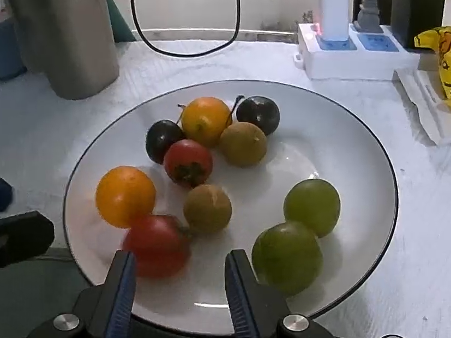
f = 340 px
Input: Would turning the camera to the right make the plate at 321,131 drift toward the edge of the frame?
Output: No
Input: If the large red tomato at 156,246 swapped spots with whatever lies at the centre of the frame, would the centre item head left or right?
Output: Left
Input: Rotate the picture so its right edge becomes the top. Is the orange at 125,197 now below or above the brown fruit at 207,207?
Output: Below
